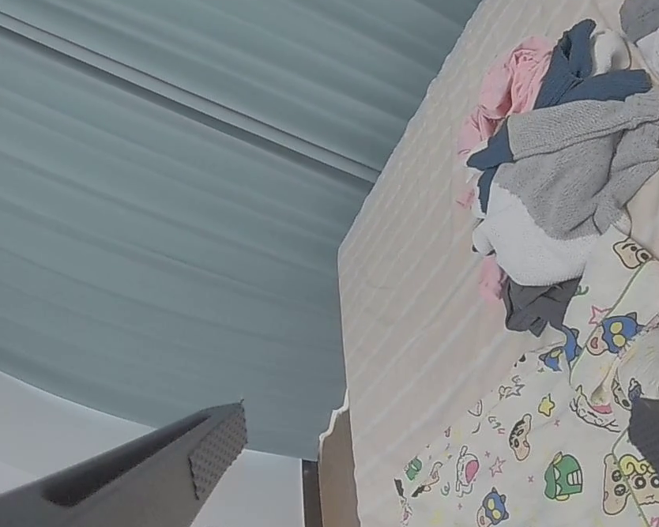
[INFO] distance from camera to the spot at pixel (x=492, y=1): 83.8 centimetres
[INFO] viewer distance to the spot at pixel (x=85, y=291): 164.7 centimetres
[INFO] nearer of the spot at pixel (x=285, y=367) and the spot at pixel (x=589, y=328): the spot at pixel (x=589, y=328)
